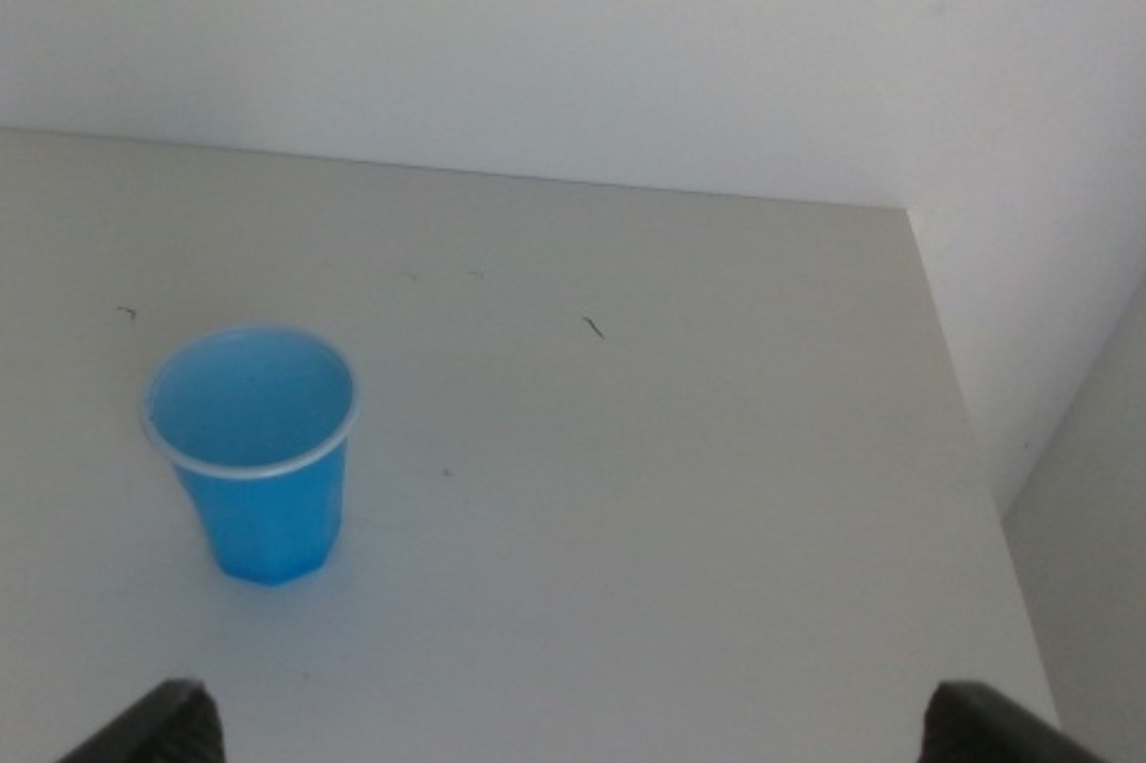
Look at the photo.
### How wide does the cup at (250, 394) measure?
Roughly 0.064 m

